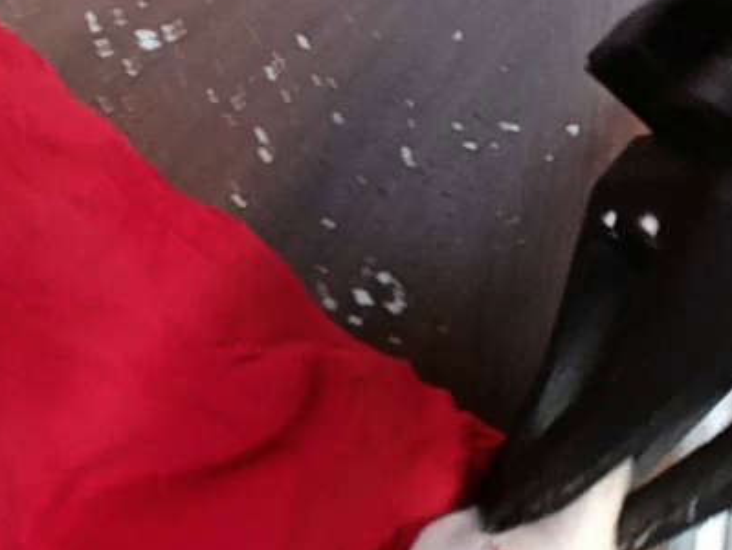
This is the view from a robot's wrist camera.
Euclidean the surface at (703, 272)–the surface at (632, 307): 1.3 centimetres
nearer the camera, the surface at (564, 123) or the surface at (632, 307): the surface at (632, 307)
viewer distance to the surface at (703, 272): 7.6 centimetres
